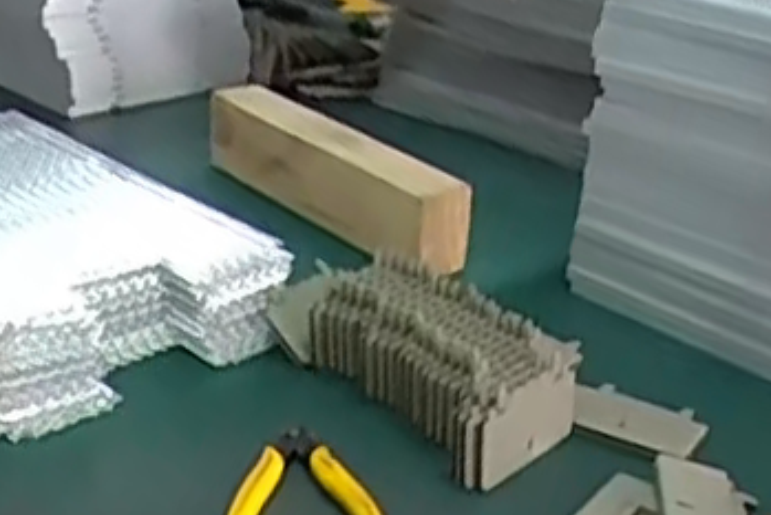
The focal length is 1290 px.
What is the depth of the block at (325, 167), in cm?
100.2
